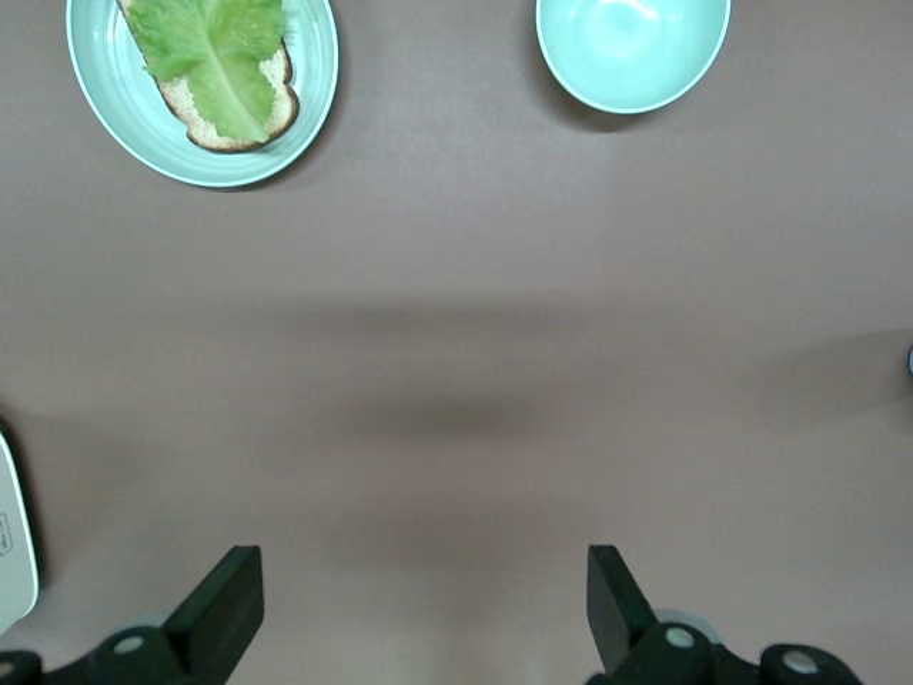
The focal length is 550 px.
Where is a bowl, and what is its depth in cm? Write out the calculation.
Pixel: (625, 56)
Edges: (545, 57), (713, 57)
Apparent size = 713 - 545 = 168 px
True size ~ 11.7 cm
Distance from the camera = focal length * true size / apparent size = 550 * 11.7 / 168 = 38.3 cm
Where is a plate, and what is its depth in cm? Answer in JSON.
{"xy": [121, 93], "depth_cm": 42.7}
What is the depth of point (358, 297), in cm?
48.1
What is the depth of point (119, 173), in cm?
45.2
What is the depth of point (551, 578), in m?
0.558
